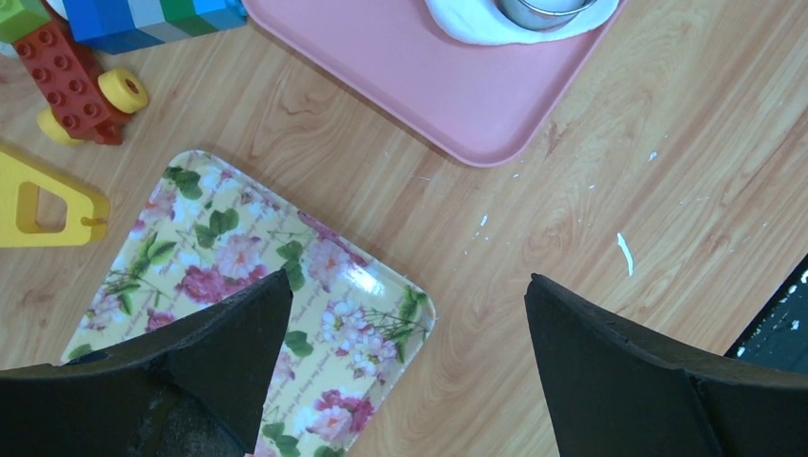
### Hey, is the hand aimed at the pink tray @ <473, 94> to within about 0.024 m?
No

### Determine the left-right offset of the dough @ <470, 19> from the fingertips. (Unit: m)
Right 0.038 m

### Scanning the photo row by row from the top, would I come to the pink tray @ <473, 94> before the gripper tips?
Yes

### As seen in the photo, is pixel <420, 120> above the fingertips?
Yes

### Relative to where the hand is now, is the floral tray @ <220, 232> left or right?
Left

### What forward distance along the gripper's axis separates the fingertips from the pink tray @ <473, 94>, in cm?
16.8 cm

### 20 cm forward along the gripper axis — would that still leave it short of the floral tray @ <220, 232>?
No

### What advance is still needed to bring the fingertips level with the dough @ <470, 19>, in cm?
18.5 cm

